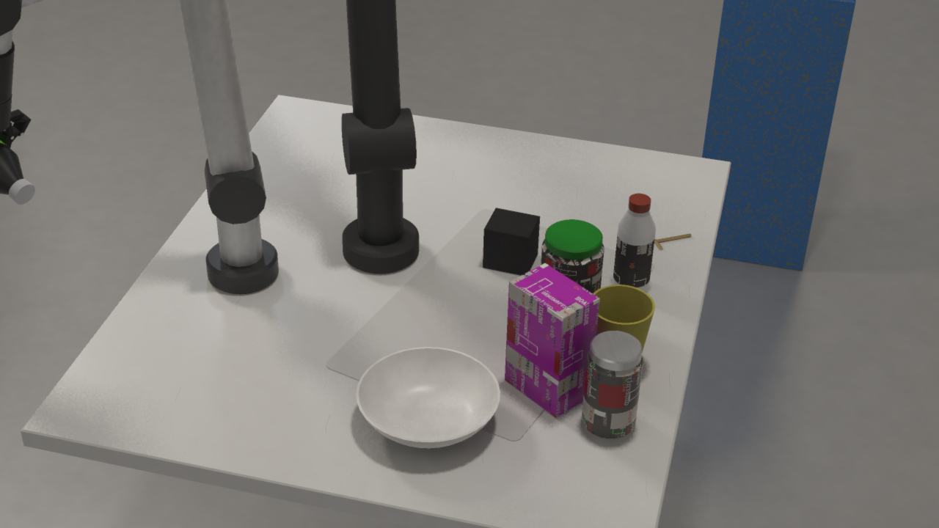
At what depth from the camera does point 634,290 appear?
1.795 meters

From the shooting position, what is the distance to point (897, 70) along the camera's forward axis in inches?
162.50

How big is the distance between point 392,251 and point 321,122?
43.8cm

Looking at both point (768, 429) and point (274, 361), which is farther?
point (768, 429)

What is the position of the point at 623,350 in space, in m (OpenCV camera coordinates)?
(0.184, 0.103, 1.652)

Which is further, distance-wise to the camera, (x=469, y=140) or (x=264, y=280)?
(x=469, y=140)

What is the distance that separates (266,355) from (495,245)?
1.190 ft

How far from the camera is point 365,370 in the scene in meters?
1.803

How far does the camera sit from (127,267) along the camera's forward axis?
3.253 meters

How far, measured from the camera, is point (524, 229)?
195.2cm

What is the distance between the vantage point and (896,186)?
11.825ft

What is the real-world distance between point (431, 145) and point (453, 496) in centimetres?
79.2

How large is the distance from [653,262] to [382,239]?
39.4 cm

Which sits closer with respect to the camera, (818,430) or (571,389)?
(571,389)

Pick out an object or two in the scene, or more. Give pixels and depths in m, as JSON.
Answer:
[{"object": "hex key", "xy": [669, 239], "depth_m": 2.055}, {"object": "bowl", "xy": [428, 396], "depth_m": 1.758}]

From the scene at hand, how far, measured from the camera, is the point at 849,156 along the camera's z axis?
3721 mm

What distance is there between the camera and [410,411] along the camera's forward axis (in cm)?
173.6

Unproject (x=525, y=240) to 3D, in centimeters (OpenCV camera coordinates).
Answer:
(7.8, -3.3, 193.9)
